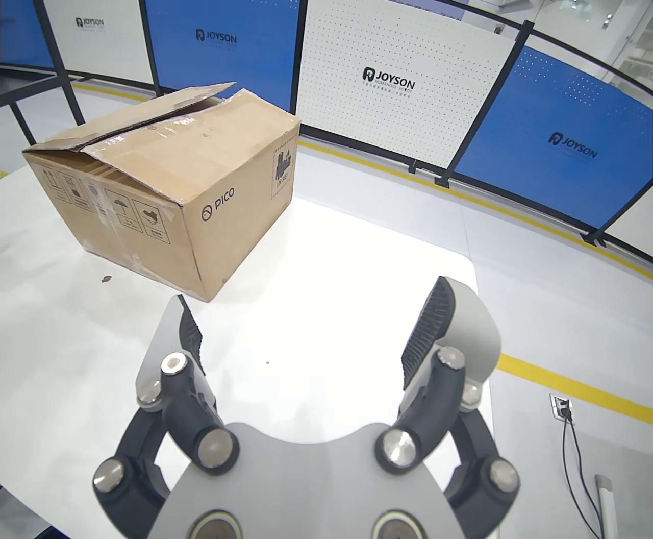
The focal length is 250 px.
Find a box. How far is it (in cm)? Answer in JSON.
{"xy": [173, 186], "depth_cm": 23.7}
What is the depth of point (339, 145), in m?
2.360
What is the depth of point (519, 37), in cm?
144.4
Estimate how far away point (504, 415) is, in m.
0.930
